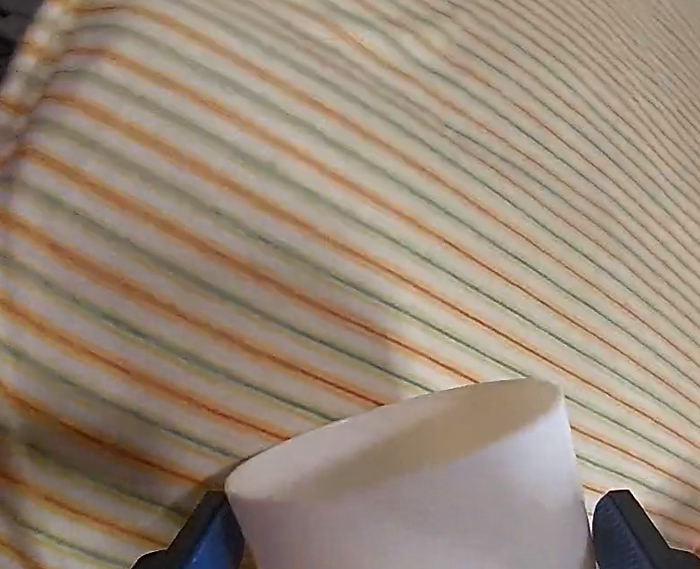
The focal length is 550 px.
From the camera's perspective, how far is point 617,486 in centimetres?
18.0

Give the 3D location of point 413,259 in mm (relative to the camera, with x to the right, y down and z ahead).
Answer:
(19, -7, 164)

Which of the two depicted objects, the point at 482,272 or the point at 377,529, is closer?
the point at 377,529

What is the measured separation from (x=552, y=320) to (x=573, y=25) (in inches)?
5.82

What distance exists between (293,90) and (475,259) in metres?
0.079

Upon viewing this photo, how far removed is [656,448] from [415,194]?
0.470 ft

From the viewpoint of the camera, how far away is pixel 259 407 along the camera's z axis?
0.137m

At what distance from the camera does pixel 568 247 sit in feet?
0.630

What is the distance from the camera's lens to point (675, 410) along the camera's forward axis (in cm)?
20.2

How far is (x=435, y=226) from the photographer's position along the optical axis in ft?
0.556

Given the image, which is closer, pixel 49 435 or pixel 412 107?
pixel 49 435

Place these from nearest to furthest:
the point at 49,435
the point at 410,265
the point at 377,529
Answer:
the point at 377,529
the point at 49,435
the point at 410,265

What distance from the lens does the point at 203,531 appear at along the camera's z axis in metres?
0.092

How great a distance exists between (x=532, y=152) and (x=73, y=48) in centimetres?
16.4

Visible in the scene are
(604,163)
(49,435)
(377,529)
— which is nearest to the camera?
(377,529)

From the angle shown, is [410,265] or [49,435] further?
[410,265]

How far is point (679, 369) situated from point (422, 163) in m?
0.146

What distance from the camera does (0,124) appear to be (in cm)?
14.0

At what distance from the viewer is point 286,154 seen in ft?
0.507

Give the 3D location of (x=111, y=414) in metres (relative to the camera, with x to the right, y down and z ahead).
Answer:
(-0.058, 0.030, 0.122)

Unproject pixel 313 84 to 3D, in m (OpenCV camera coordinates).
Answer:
(-0.013, -0.062, 0.163)

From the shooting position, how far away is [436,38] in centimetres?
18.8

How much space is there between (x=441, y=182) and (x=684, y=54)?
228mm
